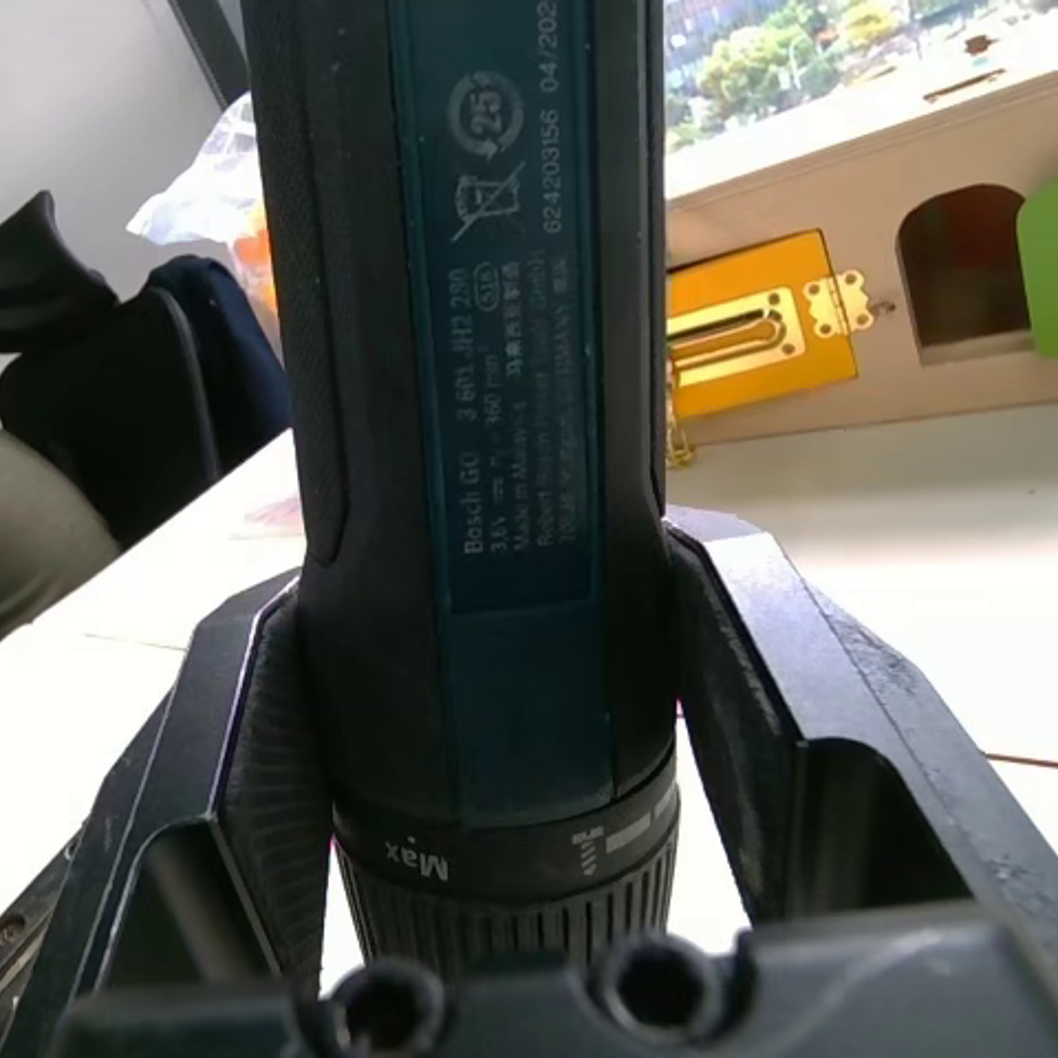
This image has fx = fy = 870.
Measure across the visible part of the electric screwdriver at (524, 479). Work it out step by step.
Actual span ≈ 3.1 cm
Endpoints: (303, 489), (662, 474)
Span in the image = √((662 − 303)² + (489 − 474)²) = 359 px
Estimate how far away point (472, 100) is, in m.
0.061
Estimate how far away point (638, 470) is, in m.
0.072
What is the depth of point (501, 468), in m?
0.068
